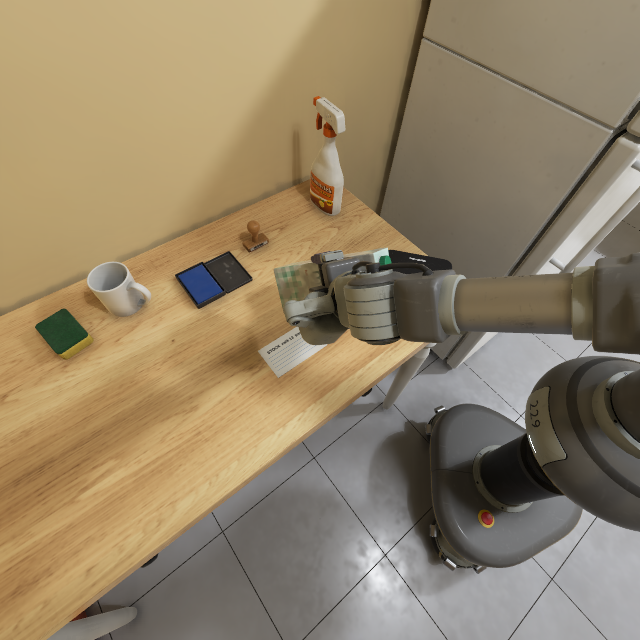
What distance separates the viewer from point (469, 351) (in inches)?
56.38

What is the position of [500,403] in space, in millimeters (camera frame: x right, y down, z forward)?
(779, 360, 1541)

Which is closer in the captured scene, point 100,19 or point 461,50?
point 100,19

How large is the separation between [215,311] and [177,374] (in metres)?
0.162

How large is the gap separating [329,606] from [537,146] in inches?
56.92

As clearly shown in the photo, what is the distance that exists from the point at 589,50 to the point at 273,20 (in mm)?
625

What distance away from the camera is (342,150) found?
1.109 metres

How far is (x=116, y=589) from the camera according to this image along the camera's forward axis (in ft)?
3.737

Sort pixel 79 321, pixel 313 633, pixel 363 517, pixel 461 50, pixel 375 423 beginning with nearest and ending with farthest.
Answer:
pixel 79 321, pixel 461 50, pixel 313 633, pixel 363 517, pixel 375 423

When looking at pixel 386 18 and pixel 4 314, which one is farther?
pixel 386 18

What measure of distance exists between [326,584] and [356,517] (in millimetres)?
222

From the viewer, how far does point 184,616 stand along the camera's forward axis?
3.645ft

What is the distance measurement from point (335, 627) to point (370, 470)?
1.581ft

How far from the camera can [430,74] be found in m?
0.974

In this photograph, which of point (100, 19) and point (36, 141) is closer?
point (100, 19)

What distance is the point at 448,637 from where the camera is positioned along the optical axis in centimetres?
111.3

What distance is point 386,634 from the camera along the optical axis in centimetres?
111.0

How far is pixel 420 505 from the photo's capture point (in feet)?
4.301

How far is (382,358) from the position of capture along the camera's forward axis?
0.756m

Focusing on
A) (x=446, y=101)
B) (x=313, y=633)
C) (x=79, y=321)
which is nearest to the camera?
(x=79, y=321)

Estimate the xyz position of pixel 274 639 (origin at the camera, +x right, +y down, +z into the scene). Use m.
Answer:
(-0.139, 0.977, 1.092)

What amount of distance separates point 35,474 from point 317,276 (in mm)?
585

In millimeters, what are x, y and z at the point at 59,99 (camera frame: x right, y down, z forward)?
(-437, -370, 599)
